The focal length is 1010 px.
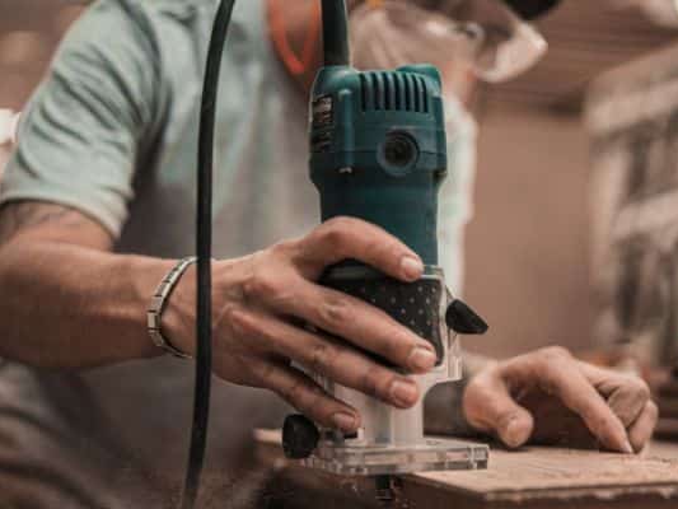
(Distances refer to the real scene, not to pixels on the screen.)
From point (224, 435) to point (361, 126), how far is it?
472mm

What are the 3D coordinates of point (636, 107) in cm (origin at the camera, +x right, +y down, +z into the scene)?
(63, -31, 211)

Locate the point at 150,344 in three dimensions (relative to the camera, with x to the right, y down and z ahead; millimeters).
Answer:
(-129, 62, 705)

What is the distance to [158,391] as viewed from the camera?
0.97 metres

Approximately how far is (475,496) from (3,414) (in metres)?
0.69

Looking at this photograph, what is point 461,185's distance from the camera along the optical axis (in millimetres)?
1184

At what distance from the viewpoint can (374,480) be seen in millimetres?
556

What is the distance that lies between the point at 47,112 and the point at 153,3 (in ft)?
0.50

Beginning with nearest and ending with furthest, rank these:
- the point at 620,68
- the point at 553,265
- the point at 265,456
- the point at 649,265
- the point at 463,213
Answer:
the point at 265,456 → the point at 463,213 → the point at 620,68 → the point at 553,265 → the point at 649,265

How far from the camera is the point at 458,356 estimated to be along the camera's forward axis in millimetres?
577

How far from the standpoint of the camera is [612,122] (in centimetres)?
189

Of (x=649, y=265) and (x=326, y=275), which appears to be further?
(x=649, y=265)

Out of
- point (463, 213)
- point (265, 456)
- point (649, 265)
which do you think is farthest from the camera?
point (649, 265)

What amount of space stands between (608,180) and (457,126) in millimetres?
968

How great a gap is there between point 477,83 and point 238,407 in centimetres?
46

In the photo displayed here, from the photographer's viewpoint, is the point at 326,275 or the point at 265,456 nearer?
the point at 326,275

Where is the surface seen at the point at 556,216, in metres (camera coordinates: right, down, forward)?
(0.36, -0.06, 1.65)

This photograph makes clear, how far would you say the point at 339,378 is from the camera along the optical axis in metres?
0.55

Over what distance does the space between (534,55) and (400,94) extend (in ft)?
1.52

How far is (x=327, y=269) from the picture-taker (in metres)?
0.56

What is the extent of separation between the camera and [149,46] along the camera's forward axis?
910mm

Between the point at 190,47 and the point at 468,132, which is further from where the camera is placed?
the point at 468,132

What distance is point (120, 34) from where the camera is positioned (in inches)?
35.2
